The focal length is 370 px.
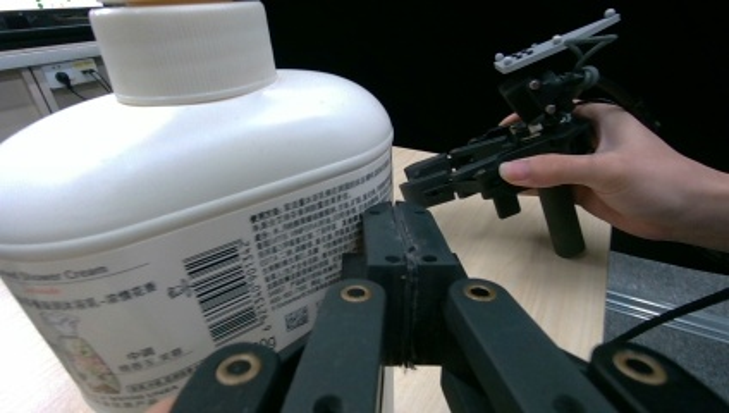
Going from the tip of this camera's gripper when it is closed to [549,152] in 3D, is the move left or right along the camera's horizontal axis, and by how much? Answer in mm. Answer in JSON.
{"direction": "right", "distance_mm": 121}

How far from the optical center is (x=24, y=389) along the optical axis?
259mm

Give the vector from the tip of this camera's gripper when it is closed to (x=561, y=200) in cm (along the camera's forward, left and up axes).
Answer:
(16.0, -13.6, 1.2)

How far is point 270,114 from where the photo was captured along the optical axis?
108 mm

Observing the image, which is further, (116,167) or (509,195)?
(509,195)

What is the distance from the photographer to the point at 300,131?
10.9cm

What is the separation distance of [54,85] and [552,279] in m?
1.673

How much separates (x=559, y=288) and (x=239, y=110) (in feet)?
0.925

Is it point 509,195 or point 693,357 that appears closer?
point 509,195

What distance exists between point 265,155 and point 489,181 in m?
0.202

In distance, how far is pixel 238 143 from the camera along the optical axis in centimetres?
10.1

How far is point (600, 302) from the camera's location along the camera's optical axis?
0.910ft

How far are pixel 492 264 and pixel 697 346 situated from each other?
3.537ft

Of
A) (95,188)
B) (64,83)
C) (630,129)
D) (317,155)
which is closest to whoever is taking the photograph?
(95,188)

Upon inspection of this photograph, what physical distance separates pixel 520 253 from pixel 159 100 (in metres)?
0.312

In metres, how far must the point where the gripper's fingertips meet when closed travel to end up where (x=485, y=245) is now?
0.257

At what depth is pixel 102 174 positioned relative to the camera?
0.087 meters

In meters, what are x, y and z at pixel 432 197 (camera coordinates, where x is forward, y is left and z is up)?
(0.301, -0.055, 0.008)

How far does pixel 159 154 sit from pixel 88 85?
1.678 m

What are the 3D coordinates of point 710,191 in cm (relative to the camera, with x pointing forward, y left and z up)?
(23.2, -21.8, 1.0)

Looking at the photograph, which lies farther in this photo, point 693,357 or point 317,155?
point 693,357

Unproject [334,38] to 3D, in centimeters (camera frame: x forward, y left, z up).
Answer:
(102.7, 8.2, 46.5)

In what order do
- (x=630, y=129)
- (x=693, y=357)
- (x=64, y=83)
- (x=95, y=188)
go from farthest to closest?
(x=64, y=83), (x=693, y=357), (x=630, y=129), (x=95, y=188)

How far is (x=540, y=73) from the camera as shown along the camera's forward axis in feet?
0.855

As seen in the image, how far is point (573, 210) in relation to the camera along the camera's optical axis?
28.2 cm

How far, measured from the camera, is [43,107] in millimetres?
1304

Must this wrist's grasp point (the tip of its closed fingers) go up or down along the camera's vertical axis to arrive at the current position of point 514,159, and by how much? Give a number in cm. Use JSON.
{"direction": "up", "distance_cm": 4.1}
